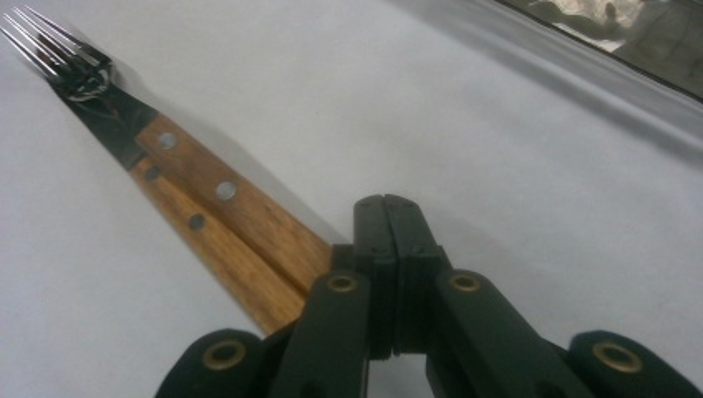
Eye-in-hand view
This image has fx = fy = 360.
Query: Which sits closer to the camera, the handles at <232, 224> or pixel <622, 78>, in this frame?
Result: The handles at <232, 224>.
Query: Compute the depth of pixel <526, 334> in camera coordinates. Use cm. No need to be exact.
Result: Around 6 centimeters.
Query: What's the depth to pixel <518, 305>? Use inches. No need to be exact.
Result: Around 4 inches.
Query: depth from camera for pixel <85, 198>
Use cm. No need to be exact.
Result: Around 14 centimeters.
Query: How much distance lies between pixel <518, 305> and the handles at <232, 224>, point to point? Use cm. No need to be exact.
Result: Around 9 centimeters.
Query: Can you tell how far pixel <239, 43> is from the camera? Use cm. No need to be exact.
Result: Around 16 centimeters.
